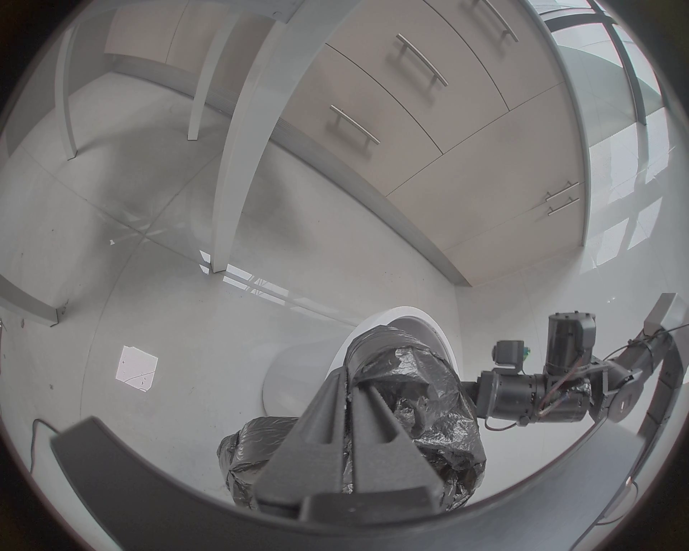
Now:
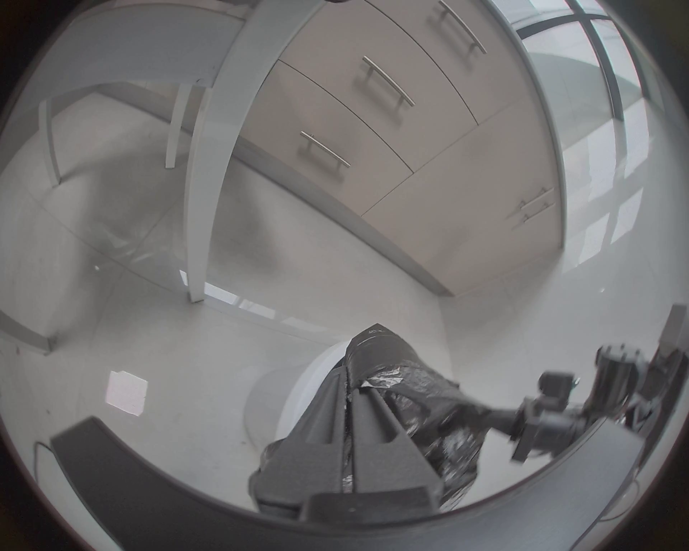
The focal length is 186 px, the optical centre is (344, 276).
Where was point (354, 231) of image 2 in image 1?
[376, 212]
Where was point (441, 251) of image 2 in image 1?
[463, 238]
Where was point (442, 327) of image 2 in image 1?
[456, 317]
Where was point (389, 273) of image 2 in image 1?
[409, 257]
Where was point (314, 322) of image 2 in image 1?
[335, 300]
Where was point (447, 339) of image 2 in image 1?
[460, 330]
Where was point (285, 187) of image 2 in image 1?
[308, 163]
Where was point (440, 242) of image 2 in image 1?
[463, 229]
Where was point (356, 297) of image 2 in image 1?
[376, 278]
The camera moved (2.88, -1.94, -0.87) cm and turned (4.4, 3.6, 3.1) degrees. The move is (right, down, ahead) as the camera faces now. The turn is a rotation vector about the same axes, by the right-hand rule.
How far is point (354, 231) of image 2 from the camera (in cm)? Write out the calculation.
In image 1: (376, 212)
Lens distortion: small
Corrected for the turn = (376, 212) rotated by (-4.4, -3.6, -3.1) degrees = (360, 227)
Disparity in x = 360 − 354 = 6 px, too small to triangulate
Estimated depth ≈ 74.6 cm
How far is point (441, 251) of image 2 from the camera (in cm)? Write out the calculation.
In image 1: (463, 238)
Lens distortion: too large to triangulate
Estimated depth ≈ 71.4 cm
